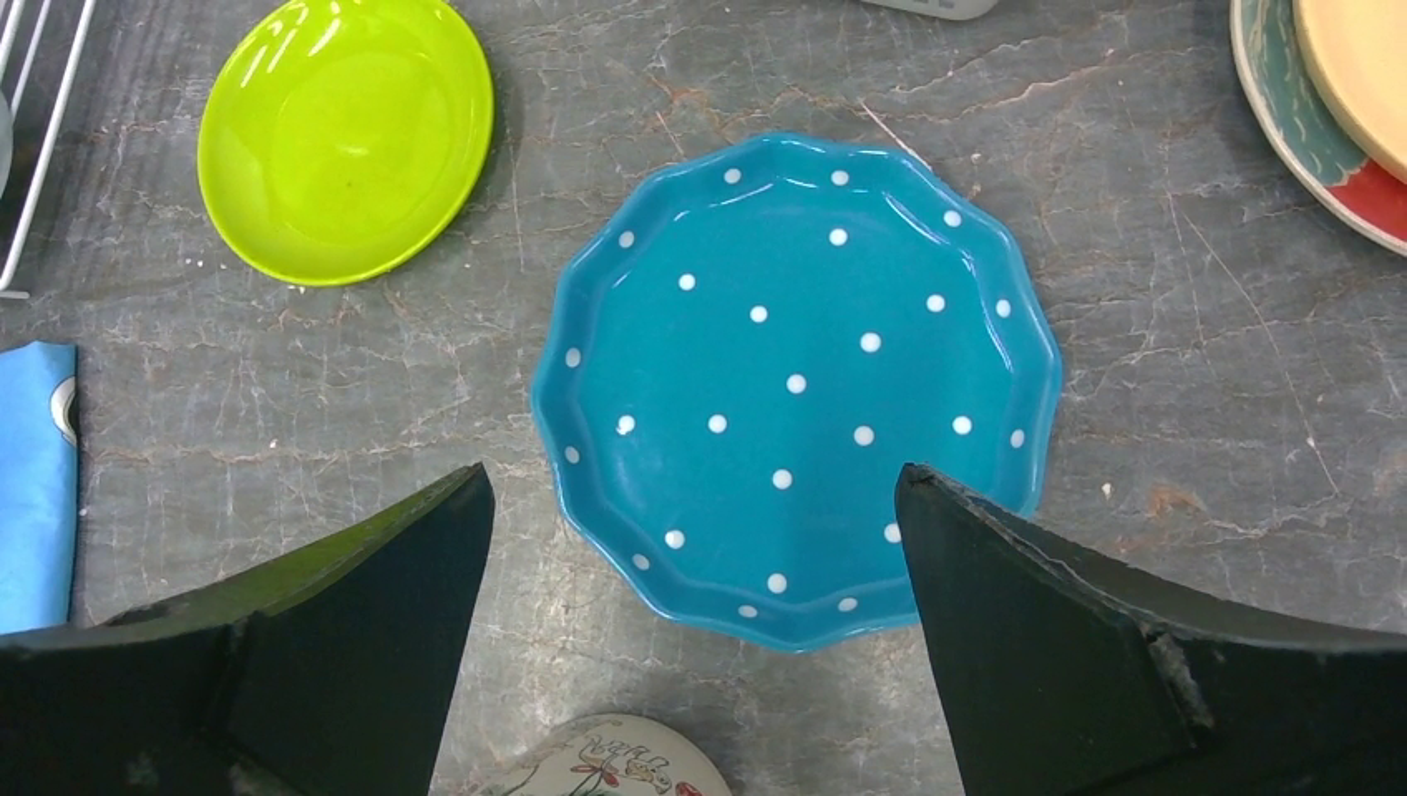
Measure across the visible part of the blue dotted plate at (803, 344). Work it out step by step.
True size: about 19.2 cm
Edges: (610, 560), (981, 211)
Apparent size = sqrt((981 - 610)^2 + (560 - 211)^2) = 509 px
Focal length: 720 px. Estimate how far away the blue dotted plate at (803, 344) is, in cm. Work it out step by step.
Distance = focal length * true size / apparent size = 720 * 19.2 / 509 = 27.2 cm
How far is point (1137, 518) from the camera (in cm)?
26.6
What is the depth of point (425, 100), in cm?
33.7
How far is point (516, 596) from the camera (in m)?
0.301
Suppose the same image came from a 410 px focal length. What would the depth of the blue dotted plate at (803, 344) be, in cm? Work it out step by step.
Distance = focal length * true size / apparent size = 410 * 19.2 / 509 = 15.5 cm
